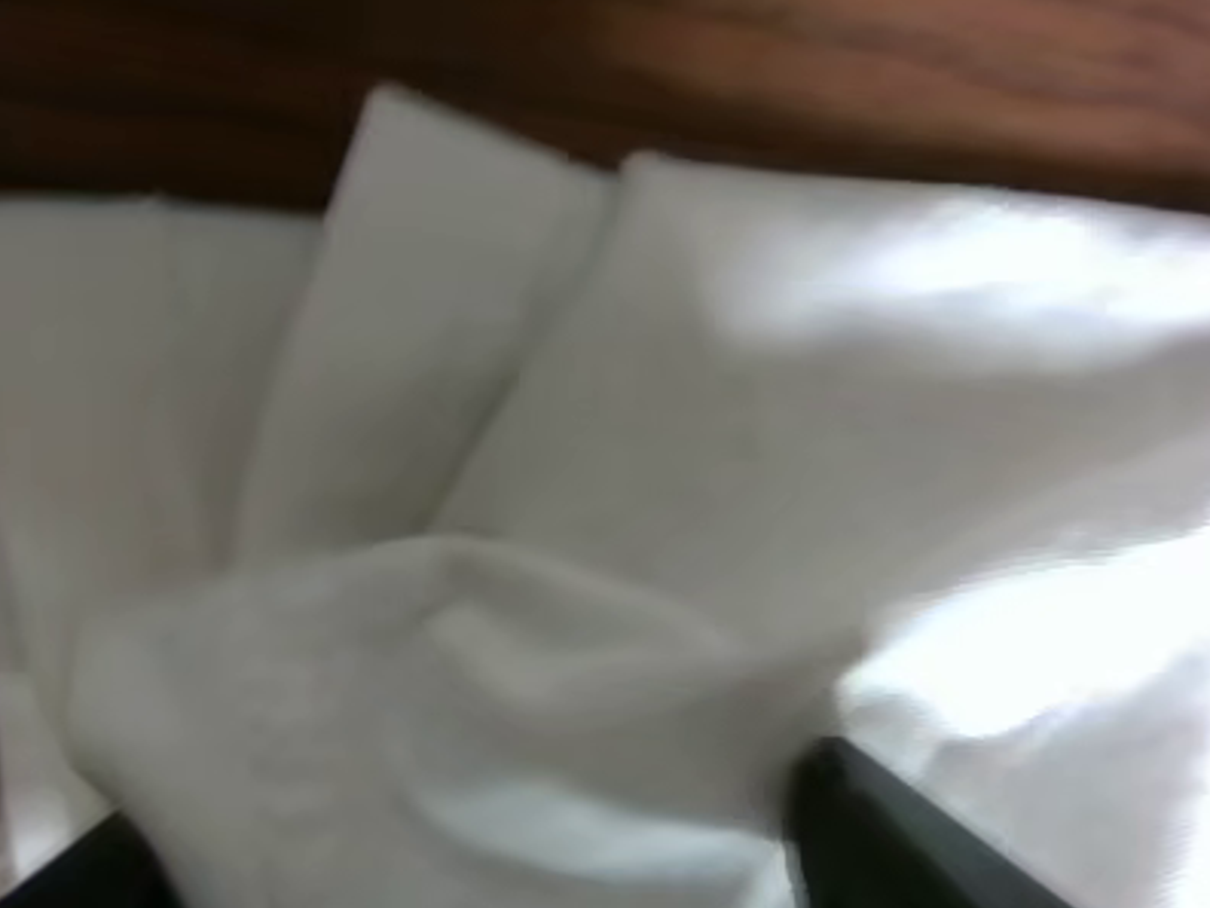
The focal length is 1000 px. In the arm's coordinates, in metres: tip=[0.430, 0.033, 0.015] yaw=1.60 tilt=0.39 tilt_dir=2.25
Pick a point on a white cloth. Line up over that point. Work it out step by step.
White cloth: at (979, 475)
Spot straight below the gripper: (509, 775)
Error right in the image ≈ 0.063 m
Error up in the image ≈ 0.024 m
Image right, in the arm's axes = (cos(yaw), sin(yaw)) = (cos(1.60), sin(1.60)) = (-0.029, 1.000)
Image up, in the arm's axes = (-sin(yaw), cos(yaw)) = (-1.000, -0.029)
Move = error right * image right + error up * image up = 0.063 * (-0.029, 1.000) + 0.024 * (-1.000, -0.029) = (-0.026, 0.062) m
Goal = tip + move = (0.430, 0.033) + (-0.026, 0.062) = (0.404, 0.095) m
Length of the move = sqrt((-0.026)^2 + 0.062^2) = 0.067 m
Lined up before moving (within 0.02 m)? 0.067 >= 0.02, so no
